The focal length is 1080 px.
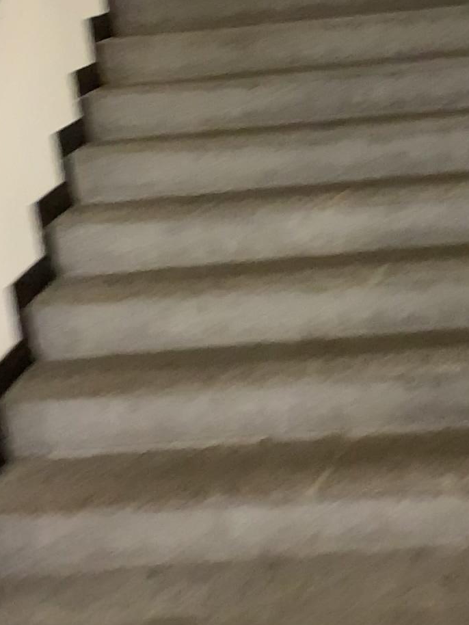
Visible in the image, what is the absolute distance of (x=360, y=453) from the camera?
279cm

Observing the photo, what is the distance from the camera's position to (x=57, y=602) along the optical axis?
2.62 m

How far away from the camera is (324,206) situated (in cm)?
336

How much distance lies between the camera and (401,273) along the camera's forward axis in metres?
3.14

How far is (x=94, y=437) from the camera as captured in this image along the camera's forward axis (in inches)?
115

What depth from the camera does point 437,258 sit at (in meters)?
3.17

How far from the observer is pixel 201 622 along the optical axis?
2456mm

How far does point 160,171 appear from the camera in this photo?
3.62 m

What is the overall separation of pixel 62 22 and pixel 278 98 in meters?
0.80

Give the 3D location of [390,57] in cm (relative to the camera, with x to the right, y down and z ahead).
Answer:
(57, -93, 388)

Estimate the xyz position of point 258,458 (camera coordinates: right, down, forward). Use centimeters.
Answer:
(6, 37, 281)

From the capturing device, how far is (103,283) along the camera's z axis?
3.29m

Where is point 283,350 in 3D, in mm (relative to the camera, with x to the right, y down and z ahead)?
(136, 104, 3024)
